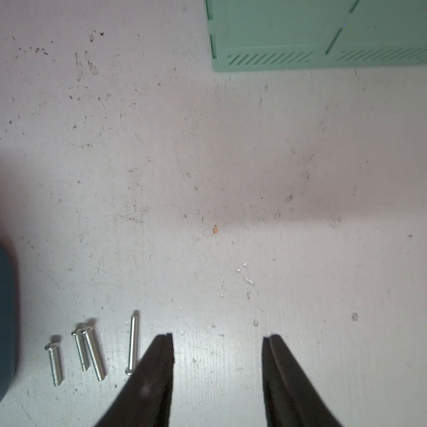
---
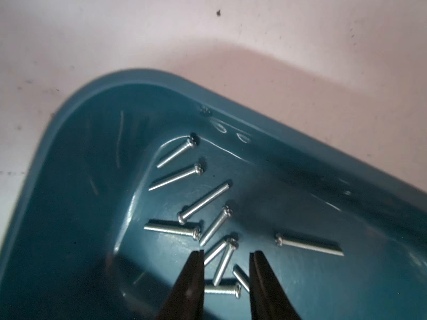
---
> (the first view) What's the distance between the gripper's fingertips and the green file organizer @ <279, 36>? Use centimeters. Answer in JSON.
{"estimate_cm": 17.3}
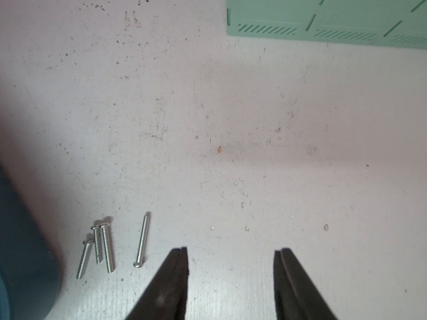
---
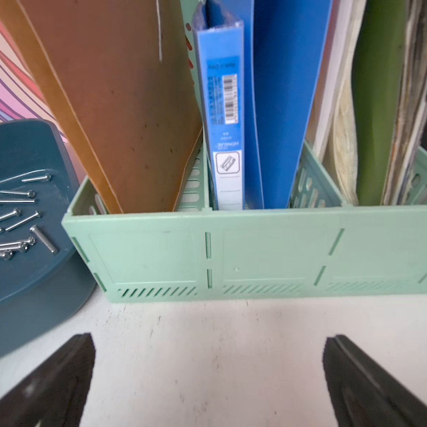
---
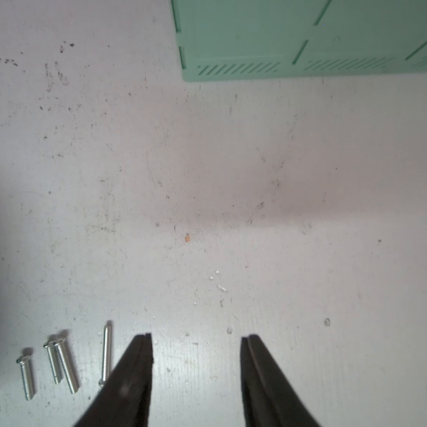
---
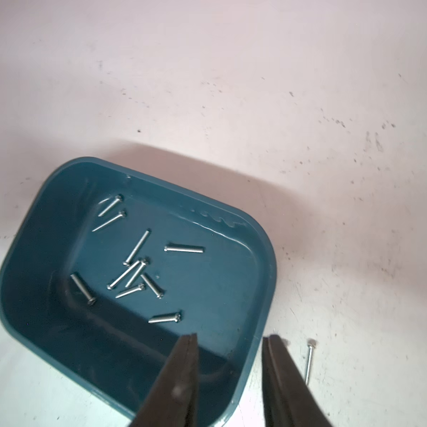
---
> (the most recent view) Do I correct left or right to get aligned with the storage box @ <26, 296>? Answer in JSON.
{"estimate": "left"}
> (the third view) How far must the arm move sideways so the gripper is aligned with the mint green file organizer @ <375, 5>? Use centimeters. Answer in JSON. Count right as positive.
{"right_cm": 12.0}
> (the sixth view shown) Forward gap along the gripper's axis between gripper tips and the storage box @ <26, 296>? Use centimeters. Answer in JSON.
{"estimate_cm": 11.8}
